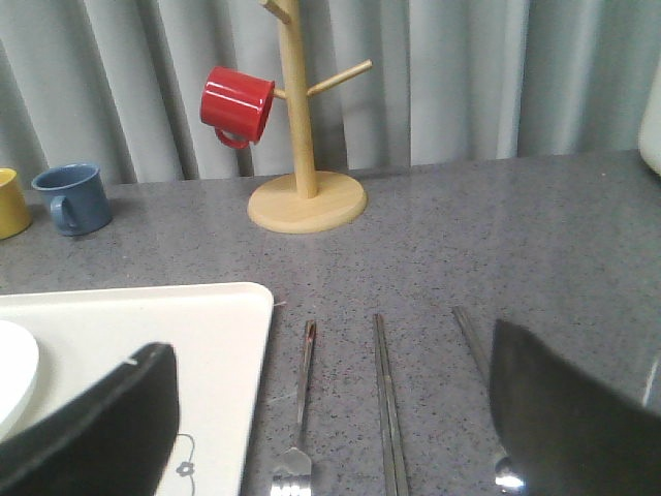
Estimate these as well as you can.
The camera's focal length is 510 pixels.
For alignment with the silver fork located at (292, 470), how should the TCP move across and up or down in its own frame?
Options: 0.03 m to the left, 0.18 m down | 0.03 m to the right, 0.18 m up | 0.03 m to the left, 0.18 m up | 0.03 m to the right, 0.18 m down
0.03 m to the left, 0.18 m down

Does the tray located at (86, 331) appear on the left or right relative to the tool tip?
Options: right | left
left

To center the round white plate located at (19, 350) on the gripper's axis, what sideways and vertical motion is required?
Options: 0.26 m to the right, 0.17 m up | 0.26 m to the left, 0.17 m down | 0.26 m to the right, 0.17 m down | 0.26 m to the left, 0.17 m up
0.26 m to the left, 0.17 m down

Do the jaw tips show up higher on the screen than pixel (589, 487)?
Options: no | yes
yes

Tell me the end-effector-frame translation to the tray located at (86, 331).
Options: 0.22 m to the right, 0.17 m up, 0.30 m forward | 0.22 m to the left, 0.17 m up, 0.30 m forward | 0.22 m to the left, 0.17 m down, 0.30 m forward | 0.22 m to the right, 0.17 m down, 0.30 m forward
0.22 m to the left, 0.17 m down, 0.30 m forward

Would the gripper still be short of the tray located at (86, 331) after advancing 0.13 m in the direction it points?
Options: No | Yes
Yes

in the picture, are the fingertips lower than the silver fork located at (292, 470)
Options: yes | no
no

